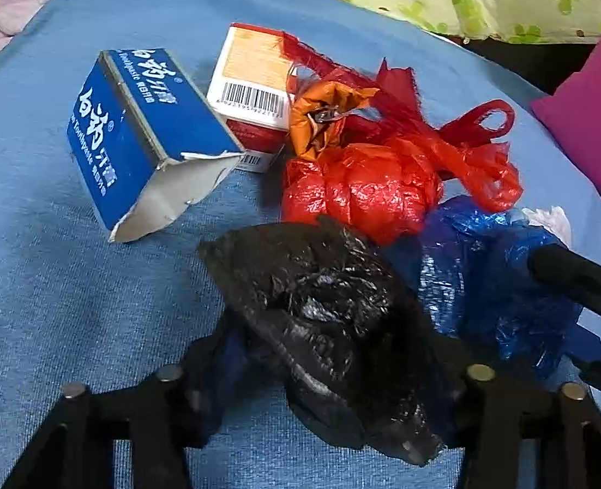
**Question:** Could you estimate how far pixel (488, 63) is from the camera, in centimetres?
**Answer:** 50.1 cm

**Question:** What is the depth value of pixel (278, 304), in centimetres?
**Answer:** 10.1 cm

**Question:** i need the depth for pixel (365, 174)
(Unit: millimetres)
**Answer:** 148 mm

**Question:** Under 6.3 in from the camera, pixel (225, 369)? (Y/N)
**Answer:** Y

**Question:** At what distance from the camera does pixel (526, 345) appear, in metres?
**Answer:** 0.121 m

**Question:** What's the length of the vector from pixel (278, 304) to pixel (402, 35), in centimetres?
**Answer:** 45.0 cm

